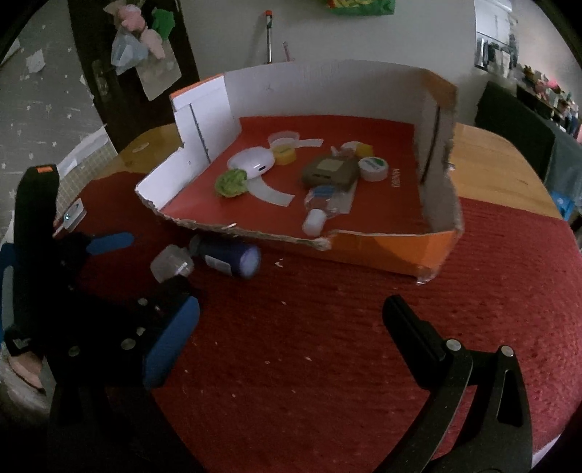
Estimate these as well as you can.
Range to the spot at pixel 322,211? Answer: Around 17.2 cm.
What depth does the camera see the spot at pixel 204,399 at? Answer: Around 10.9 cm.
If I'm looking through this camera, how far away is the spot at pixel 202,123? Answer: Around 26.1 cm.
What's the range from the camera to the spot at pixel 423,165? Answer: Around 19.5 cm.
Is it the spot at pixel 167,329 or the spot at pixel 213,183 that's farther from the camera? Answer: The spot at pixel 213,183.
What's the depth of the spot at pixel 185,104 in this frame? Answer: Around 22.1 cm.
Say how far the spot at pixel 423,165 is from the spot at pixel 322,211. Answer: Around 12.8 cm.
